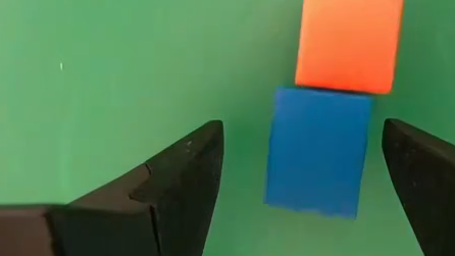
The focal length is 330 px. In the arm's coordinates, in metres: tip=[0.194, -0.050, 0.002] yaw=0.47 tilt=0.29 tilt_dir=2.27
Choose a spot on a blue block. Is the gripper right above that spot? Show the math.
Blue block: at (321, 119)
Spot straight below the gripper: (301, 138)
Gap right in the image ≈ 0.007 m
Gap up in the image ≈ 0.007 m
Image right, in the arm's axes = (cos(yaw), sin(yaw)) = (cos(0.47), sin(0.47)) = (0.892, 0.453)
Image up, in the arm's axes = (-sin(yaw), cos(yaw)) = (-0.453, 0.892)
Move = gap right · image right + gap up · image up = 0.007 · (0.892, 0.453) + 0.007 · (-0.453, 0.892) = (0.003, 0.009) m
New position = tip + move = (0.194, -0.050) + (0.003, 0.009) = (0.197, -0.041) m
Distance to move = √(0.003² + 0.009²) = 0.009 m
Lined up (within 0.02 m)? 0.009 < 0.02, so yes
